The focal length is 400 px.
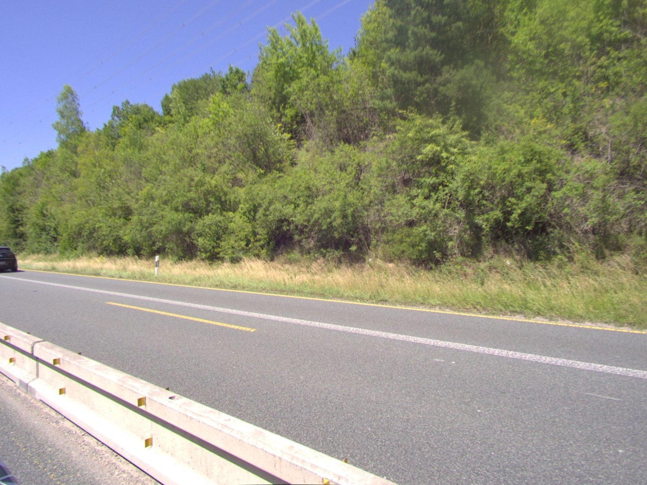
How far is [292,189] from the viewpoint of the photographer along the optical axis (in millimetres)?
17836

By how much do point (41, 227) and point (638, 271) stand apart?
41.3 m

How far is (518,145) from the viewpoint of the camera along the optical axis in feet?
40.9

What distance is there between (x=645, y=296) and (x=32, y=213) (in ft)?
155

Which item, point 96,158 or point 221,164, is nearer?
point 221,164

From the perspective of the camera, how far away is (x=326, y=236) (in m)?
15.6

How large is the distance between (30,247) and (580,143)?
1661 inches

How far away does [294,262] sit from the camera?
16415mm

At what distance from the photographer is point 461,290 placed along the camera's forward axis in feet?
33.5

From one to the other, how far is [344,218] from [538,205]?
20.0ft

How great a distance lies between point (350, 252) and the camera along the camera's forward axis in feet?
50.1

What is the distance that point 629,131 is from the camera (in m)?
11.7

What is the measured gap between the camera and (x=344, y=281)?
12279 mm

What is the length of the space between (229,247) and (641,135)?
14925 mm

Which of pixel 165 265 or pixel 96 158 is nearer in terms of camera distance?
pixel 165 265

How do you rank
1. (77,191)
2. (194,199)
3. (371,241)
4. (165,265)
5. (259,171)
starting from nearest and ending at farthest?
(371,241), (259,171), (194,199), (165,265), (77,191)

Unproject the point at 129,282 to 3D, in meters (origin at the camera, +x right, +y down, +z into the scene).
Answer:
(-8.07, 1.61, 16.20)

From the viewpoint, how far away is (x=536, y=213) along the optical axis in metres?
11.7

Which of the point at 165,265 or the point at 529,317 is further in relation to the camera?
the point at 165,265

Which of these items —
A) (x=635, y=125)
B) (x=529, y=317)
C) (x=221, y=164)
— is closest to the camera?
(x=529, y=317)

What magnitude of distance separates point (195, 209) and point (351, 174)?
30.2 feet

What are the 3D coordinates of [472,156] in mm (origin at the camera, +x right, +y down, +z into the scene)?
(4923, -2793, 13878)

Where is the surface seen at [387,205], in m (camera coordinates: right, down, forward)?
(2.16, -1.23, 13.98)
